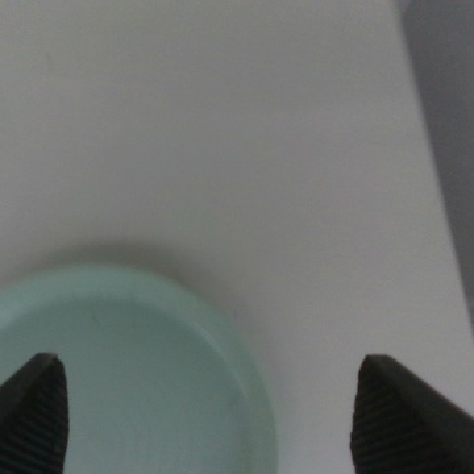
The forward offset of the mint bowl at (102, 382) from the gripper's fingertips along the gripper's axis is 161 mm.
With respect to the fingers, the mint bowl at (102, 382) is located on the left.
